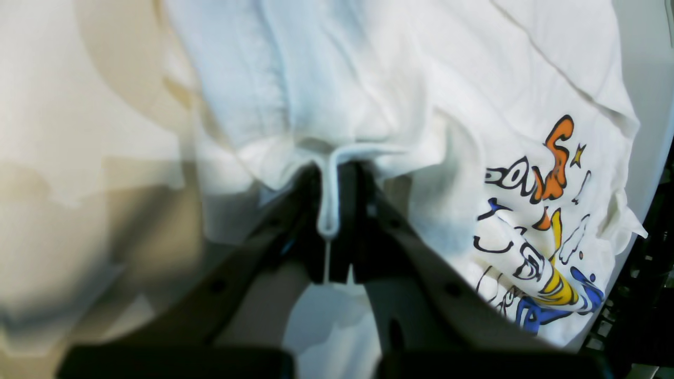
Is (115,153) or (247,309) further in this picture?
(115,153)

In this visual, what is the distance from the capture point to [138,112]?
0.330 ft

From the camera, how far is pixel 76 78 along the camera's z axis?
0.295 ft

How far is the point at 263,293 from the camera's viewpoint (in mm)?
70

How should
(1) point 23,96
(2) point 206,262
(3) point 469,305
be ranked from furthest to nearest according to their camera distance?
(2) point 206,262 > (1) point 23,96 > (3) point 469,305

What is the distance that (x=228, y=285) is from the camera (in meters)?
0.063

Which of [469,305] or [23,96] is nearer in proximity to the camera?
[469,305]

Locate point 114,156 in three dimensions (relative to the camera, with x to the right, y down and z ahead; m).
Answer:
(-0.080, -0.013, 0.100)

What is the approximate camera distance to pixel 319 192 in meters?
0.103

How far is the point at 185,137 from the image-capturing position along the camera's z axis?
10.6 centimetres

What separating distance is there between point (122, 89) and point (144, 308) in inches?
3.33

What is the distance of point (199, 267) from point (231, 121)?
63 millimetres

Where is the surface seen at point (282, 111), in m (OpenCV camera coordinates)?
(-0.023, -0.031, 0.110)

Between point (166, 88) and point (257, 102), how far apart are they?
0.032 m

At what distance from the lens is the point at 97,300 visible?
0.107 m

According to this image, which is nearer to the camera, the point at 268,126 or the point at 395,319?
the point at 395,319

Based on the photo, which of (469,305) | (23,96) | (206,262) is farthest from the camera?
(206,262)

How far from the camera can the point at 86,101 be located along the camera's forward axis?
3.64 inches

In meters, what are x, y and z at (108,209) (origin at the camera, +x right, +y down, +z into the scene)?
(-0.084, 0.006, 0.102)

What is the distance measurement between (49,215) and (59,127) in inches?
1.18

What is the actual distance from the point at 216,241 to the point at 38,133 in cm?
6.5

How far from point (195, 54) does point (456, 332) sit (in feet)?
0.368

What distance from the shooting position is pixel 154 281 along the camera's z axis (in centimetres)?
11.5
